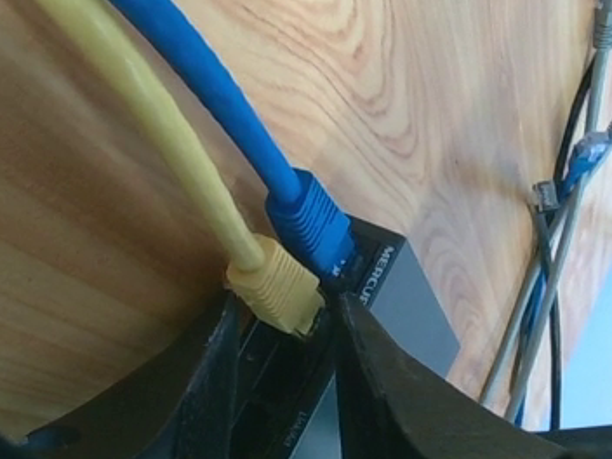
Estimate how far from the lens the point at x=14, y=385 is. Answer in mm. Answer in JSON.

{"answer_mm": 106}

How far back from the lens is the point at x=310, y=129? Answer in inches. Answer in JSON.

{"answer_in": 6.1}

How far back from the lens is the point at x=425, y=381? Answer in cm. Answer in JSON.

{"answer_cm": 9.9}

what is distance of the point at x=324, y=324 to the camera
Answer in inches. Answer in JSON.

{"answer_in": 6.0}

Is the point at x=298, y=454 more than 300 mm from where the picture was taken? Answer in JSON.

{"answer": false}

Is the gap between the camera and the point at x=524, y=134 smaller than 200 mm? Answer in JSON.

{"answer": false}

